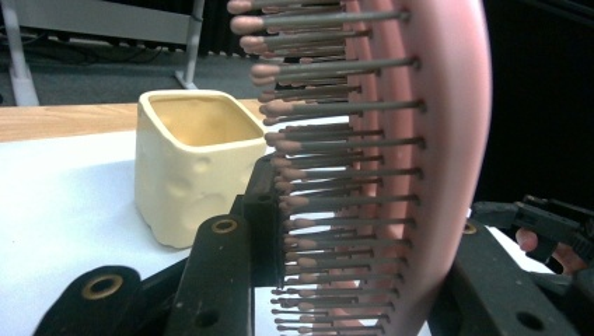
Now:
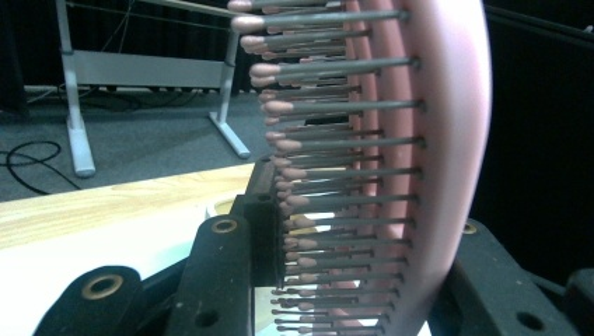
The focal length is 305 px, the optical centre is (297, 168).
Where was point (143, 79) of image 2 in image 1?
[99, 29]
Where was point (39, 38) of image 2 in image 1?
out of view
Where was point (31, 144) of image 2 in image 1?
out of view
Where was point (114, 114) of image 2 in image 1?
[67, 66]
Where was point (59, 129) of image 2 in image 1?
[1, 78]
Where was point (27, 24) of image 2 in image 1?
out of view
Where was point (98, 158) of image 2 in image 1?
hidden
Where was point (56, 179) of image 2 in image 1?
out of view
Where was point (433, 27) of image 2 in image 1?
on the gripper
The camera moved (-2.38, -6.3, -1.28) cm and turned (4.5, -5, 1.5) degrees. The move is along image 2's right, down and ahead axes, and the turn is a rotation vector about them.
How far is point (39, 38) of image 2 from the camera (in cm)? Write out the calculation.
Match in image 1: out of view, so can't triangulate
Depth ≈ 145.1 cm
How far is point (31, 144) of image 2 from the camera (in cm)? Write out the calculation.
Match in image 1: out of view, so can't triangulate
Depth ≈ 131.3 cm
